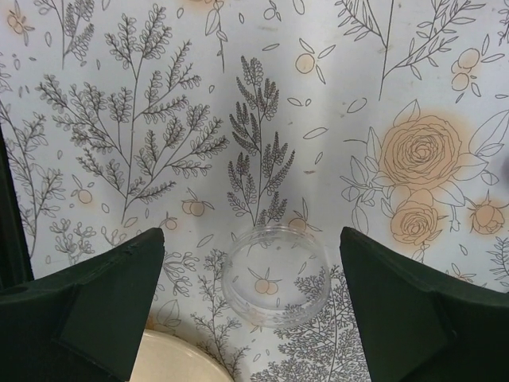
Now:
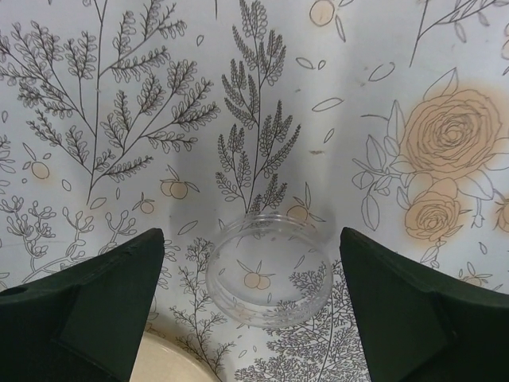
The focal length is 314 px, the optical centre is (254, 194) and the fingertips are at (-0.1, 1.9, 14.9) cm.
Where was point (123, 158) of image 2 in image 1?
[152, 184]
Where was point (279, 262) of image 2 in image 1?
[285, 268]
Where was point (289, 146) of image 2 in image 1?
[287, 168]
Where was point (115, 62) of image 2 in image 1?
[146, 108]
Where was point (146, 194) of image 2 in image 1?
[170, 213]
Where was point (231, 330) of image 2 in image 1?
[246, 334]
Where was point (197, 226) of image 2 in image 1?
[213, 239]
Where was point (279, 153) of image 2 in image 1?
[279, 174]
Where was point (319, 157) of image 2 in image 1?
[312, 176]
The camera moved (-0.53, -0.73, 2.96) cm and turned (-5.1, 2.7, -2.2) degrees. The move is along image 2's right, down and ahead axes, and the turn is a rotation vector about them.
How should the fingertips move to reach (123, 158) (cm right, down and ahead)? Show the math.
Match in image 1: (152, 184)
Lens distortion: small
With the camera's turn undone = (152, 184) rotated by (5.1, -2.7, 2.2) degrees = (136, 151)
Shift in x = 136 - 123 = 13 px
Pixels from centre = 136 - 254 = -118 px
Depth = (focal length * move right - pixels from centre * move ahead) / shift = (314 * (-0.53) - (-118) * 2.96) / 13 = (-166.42 - (-349.28)) / 13 = 182.86 / 13 = 14.1 cm
Right of the camera = (x - centre x) * depth / focal length = (123 - 254) * 14.1 / 314 = -5.9 cm
Down from the camera = (y - centre y) * depth / focal length = (158 - 194) * 14.1 / 314 = -1.6 cm
Offset = (right, down, depth) - fingertips = (-5.9, -1.6, 14.1) - (-0.1, 1.9, 14.9) = (-5.8, -3.5, -0.8) cm
Between the fingers? no
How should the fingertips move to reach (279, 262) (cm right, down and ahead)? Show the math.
Match in image 1: (285, 268)
Lens distortion: small
With the camera's turn undone = (285, 268) rotated by (5.1, -2.7, 2.2) degrees = (267, 240)
Shift in y = 240 - 262 = -22 px
Pixels from centre = 240 - 194 = 46 px
Depth = (focal length * move down - pixels from centre * move ahead) / shift = (314 * (-0.73) - 46 * 2.96) / (-22) = (-229.22 - 136.16) / (-22) = -365.38 / (-22) = 16.6 cm
Right of the camera = (x - centre x) * depth / focal length = (279 - 254) * 16.6 / 314 = 1.3 cm
Down from the camera = (y - centre y) * depth / focal length = (262 - 194) * 16.6 / 314 = 3.6 cm
Offset = (right, down, depth) - fingertips = (1.3, 3.6, 16.6) - (-0.1, 1.9, 14.9) = (1.4, 1.7, 1.7) cm
Between the fingers? no
